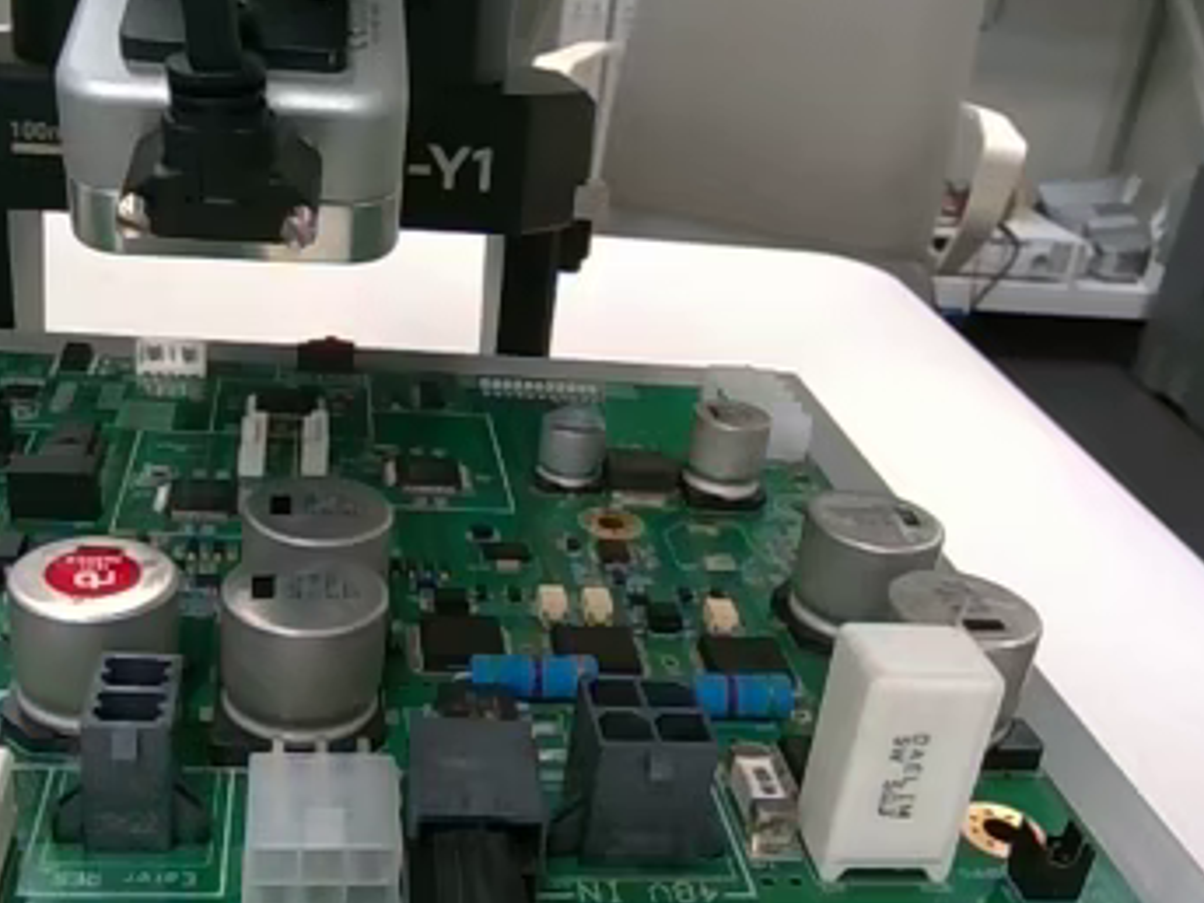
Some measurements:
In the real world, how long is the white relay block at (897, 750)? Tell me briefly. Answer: The longest measurement of the white relay block at (897, 750) is around 0.9 inches.
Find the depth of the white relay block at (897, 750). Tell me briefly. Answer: In this image, the depth of the white relay block at (897, 750) is roughly 5.1 inches.
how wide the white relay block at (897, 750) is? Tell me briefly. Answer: The physical width of the white relay block at (897, 750) comes out to 0.6 inches.
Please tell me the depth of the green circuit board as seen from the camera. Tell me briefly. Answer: From the viewpoint of this photo, the green circuit board is 8.9 inches away.
